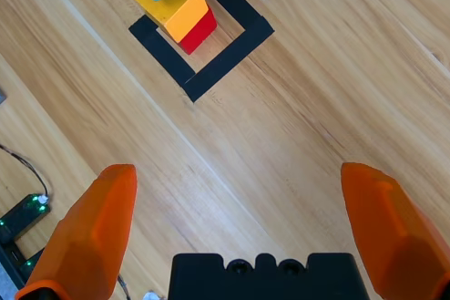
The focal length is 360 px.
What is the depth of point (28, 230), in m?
0.359
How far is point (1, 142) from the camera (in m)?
0.368
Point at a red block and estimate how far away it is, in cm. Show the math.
Pixel: (205, 25)
Edge pixels: (184, 50), (214, 16)
Apparent size = √((214 − 184)² + (50 − 16)²) = 45 px
True size ≈ 4.1 cm
Depth = focal length × true size / apparent size = 360 × 4.1 / 45 = 32.8 cm
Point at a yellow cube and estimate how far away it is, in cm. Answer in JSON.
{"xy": [177, 12], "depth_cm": 26.7}
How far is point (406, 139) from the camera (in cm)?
31.6
